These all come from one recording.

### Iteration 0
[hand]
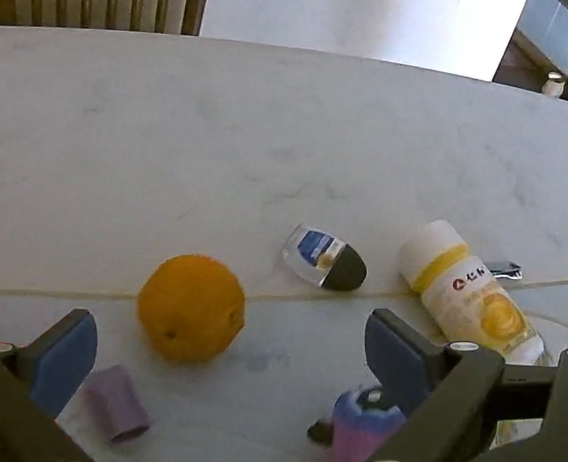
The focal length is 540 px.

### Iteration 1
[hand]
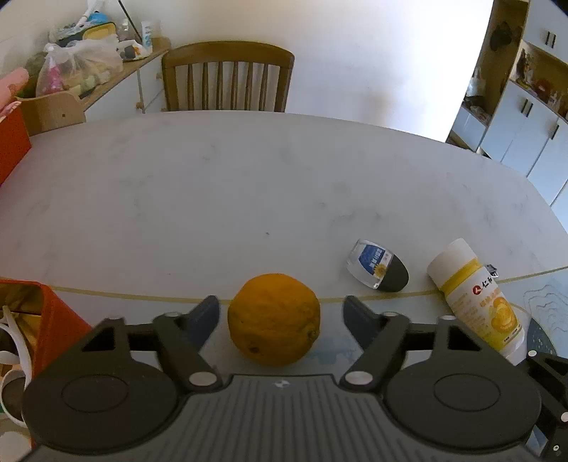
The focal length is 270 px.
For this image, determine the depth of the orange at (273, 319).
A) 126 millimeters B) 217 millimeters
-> A
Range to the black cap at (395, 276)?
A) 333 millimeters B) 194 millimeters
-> B
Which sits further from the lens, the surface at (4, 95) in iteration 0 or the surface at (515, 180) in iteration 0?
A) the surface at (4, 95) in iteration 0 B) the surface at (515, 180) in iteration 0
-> B
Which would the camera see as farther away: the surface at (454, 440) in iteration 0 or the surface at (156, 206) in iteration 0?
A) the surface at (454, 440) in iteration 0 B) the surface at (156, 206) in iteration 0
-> B
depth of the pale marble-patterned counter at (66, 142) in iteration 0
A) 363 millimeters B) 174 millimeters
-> A
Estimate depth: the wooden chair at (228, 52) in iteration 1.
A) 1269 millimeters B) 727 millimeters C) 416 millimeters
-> B
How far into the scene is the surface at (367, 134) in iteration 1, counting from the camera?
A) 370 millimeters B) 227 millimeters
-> A
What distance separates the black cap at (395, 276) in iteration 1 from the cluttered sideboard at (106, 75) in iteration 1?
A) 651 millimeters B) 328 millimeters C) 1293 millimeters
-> A
